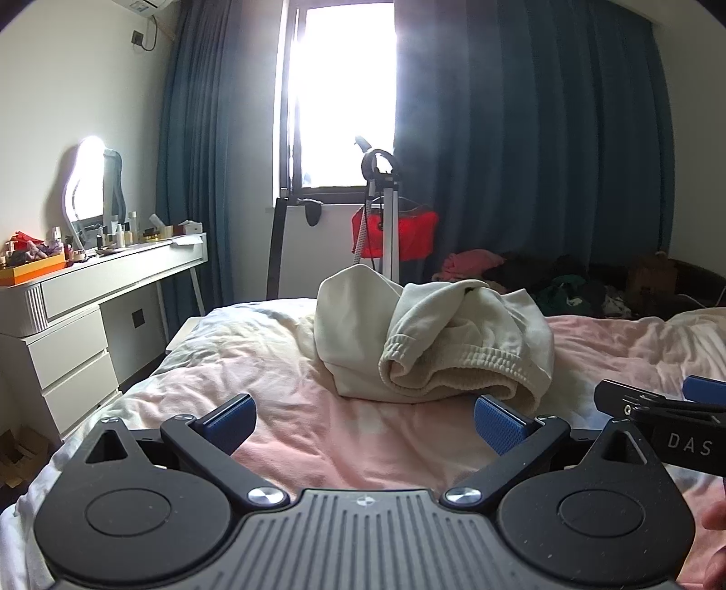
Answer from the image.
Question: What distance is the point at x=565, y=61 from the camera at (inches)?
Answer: About 51 inches

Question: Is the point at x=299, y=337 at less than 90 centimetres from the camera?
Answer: Yes

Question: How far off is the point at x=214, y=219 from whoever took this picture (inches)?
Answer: About 71 inches

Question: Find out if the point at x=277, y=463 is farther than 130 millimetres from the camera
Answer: Yes

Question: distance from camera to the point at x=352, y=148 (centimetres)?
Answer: About 178 centimetres

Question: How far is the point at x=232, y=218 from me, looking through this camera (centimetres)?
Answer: About 188 centimetres

